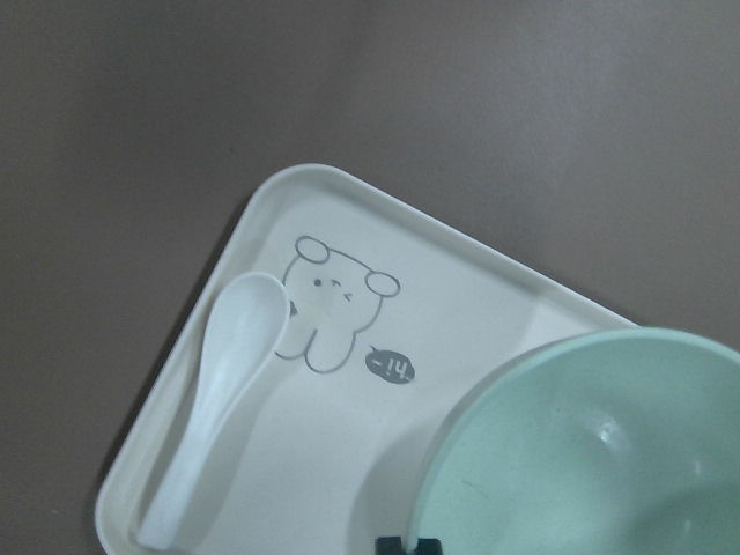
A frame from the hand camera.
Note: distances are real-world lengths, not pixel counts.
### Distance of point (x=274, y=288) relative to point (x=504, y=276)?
roughly 126 mm

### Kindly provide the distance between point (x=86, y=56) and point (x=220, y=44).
Roughly 63 mm.

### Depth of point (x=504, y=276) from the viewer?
About 295 mm.

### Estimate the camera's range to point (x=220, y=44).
I'd estimate 265 mm.

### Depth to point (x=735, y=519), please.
Approximately 180 mm.

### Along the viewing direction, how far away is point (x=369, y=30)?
Roughly 279 mm from the viewpoint.

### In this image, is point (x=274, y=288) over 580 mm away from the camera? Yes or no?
No

